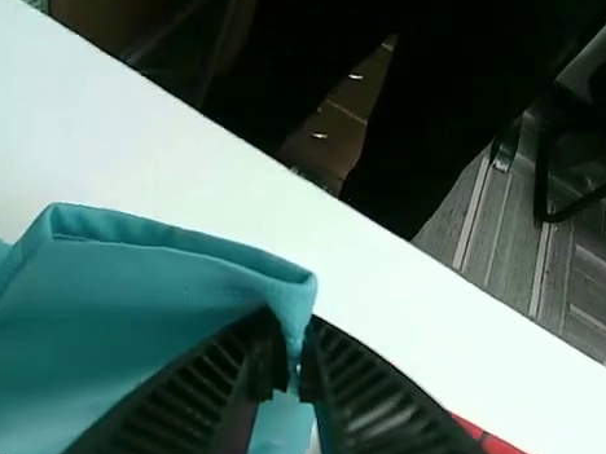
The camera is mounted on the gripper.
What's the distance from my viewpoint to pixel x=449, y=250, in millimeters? 1436
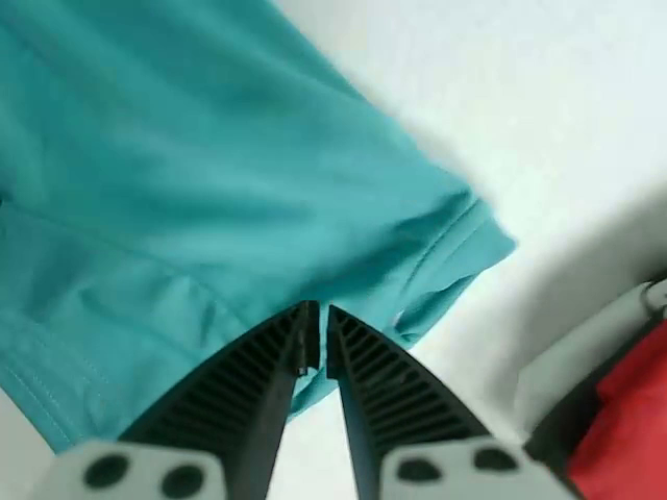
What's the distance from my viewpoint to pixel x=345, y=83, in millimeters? 189
